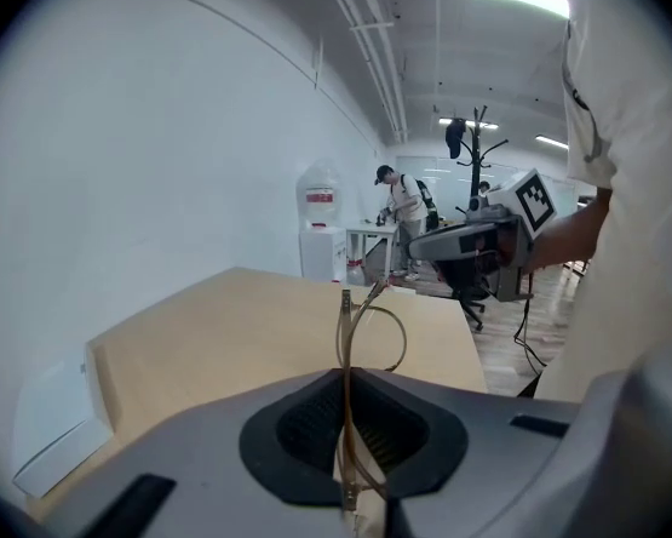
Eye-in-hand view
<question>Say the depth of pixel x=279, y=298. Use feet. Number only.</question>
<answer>1.9</answer>
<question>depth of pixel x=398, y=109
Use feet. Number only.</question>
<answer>7.7</answer>
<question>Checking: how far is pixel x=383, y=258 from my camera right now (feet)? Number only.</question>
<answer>11.5</answer>
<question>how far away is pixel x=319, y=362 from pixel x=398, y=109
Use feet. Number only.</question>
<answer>11.8</answer>
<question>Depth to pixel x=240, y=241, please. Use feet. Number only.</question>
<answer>2.9</answer>
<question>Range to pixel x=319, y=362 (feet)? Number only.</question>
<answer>1.1</answer>
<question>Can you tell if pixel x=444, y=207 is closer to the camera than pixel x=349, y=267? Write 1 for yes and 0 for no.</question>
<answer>0</answer>
